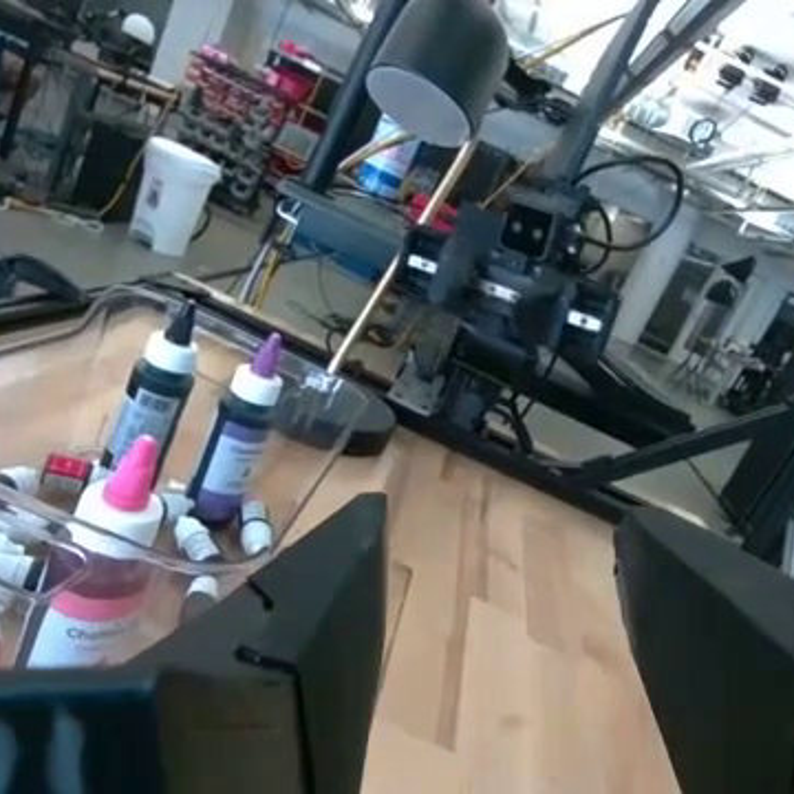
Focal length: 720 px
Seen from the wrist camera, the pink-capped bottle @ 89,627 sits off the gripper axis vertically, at 4.1 inches down.
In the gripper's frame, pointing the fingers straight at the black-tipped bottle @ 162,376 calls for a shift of 6.2 inches to the left and 2.2 inches down.
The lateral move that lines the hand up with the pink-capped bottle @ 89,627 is 5.4 inches to the left.
